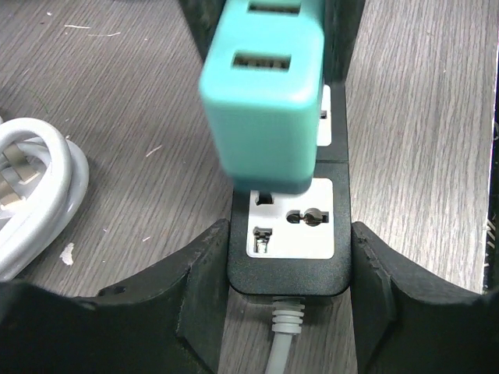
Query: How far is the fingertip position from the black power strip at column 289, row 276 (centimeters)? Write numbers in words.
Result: three centimetres
